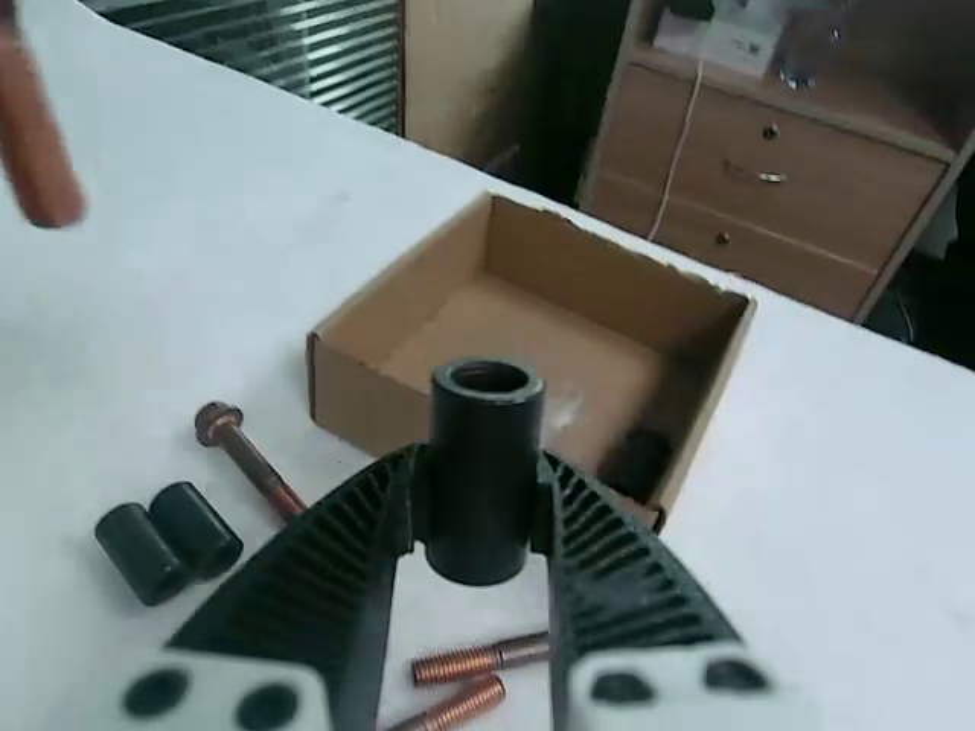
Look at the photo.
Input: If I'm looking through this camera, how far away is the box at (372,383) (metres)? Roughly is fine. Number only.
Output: 0.27
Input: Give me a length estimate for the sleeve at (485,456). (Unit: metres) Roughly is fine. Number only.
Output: 0.04
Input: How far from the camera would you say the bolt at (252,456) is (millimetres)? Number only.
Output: 274
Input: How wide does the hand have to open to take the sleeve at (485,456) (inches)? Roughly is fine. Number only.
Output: 1
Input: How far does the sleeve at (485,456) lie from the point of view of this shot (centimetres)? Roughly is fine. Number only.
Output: 12
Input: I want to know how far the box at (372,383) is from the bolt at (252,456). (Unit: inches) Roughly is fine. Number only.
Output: 2
